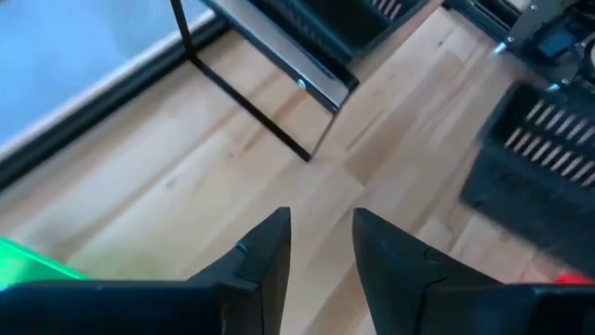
fingertip line-up move for the green basket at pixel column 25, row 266	265 mm left, then 123 mm down
remaining gripper advance to the green basket	132 mm
